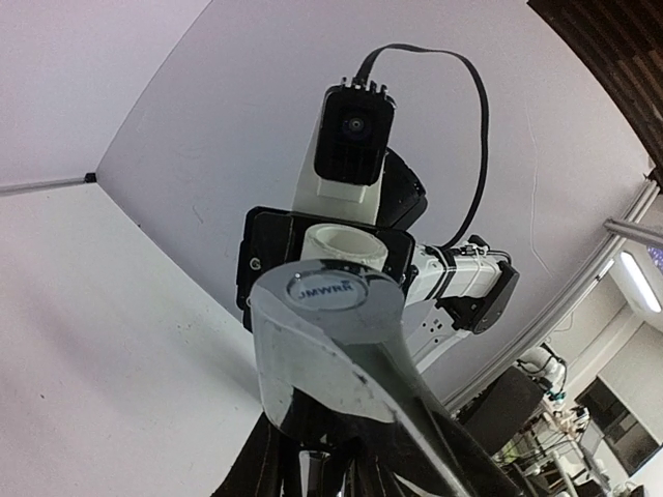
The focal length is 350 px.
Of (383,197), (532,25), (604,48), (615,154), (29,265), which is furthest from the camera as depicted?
(604,48)

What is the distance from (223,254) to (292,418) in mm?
727

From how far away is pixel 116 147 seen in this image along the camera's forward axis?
0.745 m

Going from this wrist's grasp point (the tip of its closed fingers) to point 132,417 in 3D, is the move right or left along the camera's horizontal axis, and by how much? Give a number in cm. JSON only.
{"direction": "left", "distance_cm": 25.5}

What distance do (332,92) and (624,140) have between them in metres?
0.833

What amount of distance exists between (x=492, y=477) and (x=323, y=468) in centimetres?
4.1

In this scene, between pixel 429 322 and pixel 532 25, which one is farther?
pixel 532 25

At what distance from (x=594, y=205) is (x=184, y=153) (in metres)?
0.934

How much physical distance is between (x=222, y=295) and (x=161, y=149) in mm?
364

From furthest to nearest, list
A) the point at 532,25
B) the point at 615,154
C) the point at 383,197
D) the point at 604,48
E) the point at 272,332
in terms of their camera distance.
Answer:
the point at 604,48, the point at 615,154, the point at 532,25, the point at 383,197, the point at 272,332

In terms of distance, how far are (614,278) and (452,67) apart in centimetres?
555.8

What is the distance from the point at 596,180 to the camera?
0.621 meters

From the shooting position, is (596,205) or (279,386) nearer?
(279,386)

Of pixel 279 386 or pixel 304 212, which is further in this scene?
pixel 304 212

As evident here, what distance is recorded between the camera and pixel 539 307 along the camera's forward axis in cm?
70.2

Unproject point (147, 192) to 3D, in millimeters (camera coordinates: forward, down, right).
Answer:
(751, -117, -410)

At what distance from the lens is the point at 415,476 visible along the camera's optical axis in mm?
48

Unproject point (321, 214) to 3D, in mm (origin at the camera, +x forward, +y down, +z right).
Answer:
(200, -16, -1)

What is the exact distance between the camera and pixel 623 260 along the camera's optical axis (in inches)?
136.03

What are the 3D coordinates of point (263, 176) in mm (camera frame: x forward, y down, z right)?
(720, -137, -124)

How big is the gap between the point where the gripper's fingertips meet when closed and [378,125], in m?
0.134

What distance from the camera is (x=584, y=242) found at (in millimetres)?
657

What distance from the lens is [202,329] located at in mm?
643

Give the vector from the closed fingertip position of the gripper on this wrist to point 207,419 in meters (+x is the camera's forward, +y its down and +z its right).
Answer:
(0.383, 0.222, -0.178)

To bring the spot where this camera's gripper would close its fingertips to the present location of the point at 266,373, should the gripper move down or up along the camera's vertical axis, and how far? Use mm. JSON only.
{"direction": "up", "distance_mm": 26}

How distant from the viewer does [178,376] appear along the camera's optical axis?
506 mm

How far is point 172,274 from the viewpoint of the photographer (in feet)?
2.313
